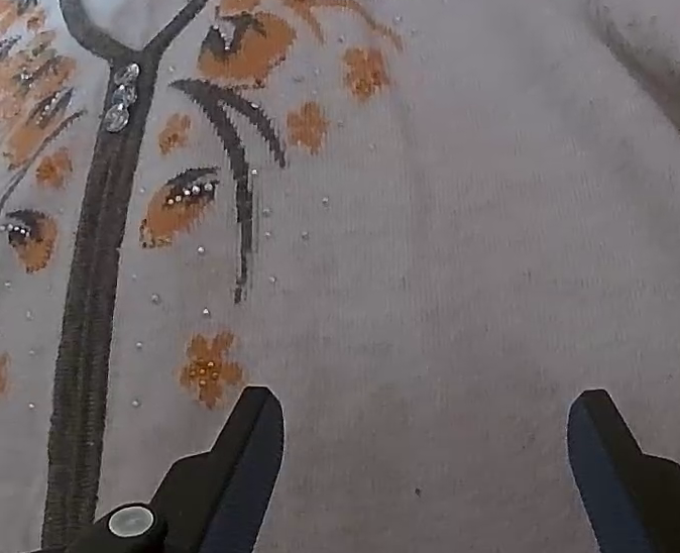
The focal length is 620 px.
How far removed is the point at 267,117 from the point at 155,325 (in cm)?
7.0

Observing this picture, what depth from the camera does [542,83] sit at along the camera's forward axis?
15.8cm

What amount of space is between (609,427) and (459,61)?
0.385 feet

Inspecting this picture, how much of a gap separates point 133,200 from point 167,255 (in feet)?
0.089

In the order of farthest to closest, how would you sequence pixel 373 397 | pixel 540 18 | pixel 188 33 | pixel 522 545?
pixel 188 33
pixel 540 18
pixel 373 397
pixel 522 545

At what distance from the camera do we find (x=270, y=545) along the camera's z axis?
0.442 feet

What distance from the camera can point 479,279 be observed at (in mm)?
145

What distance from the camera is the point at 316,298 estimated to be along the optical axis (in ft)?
0.514

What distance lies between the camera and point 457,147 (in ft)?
0.527

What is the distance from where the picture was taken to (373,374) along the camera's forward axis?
5.67 inches

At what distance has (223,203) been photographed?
0.177 metres

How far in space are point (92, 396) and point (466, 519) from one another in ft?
0.352

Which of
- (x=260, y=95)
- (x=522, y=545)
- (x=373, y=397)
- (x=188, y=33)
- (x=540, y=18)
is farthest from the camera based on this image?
(x=188, y=33)

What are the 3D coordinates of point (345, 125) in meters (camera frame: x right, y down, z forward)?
(0.001, -0.043, 0.175)

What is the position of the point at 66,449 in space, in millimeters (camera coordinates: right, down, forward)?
(-80, 50, 162)

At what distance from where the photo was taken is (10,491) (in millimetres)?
165

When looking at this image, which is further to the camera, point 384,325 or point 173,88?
point 173,88

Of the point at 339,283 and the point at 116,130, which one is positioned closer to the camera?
the point at 339,283

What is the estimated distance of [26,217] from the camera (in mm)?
205

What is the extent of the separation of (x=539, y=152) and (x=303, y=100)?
2.90 inches

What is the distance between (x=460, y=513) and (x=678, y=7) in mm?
147

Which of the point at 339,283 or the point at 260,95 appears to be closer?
the point at 339,283

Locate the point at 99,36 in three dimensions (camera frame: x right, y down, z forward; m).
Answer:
(-0.106, -0.100, 0.240)
